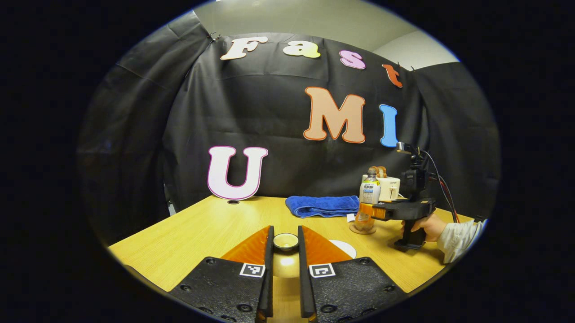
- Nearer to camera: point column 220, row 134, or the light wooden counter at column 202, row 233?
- Going with the light wooden counter at column 202, row 233.
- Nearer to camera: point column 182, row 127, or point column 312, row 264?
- Going with point column 312, row 264.
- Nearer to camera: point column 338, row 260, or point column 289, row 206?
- Going with point column 338, row 260.
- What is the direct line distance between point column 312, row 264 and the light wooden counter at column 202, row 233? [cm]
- 30.8 cm
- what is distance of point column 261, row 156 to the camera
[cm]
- About 66.1 cm.
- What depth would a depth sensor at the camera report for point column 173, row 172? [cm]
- That's 52.4 cm.
